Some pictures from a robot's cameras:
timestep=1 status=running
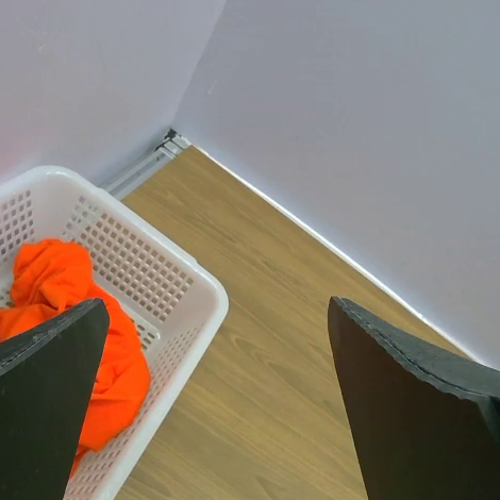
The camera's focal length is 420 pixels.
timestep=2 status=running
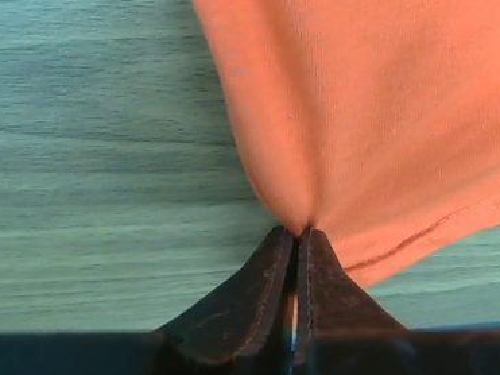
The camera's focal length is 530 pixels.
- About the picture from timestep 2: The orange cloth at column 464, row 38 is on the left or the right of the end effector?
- right
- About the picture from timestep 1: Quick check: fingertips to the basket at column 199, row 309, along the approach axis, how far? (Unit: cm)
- 17.2 centimetres
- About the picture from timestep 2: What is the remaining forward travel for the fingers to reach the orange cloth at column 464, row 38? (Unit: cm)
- 3.4 centimetres
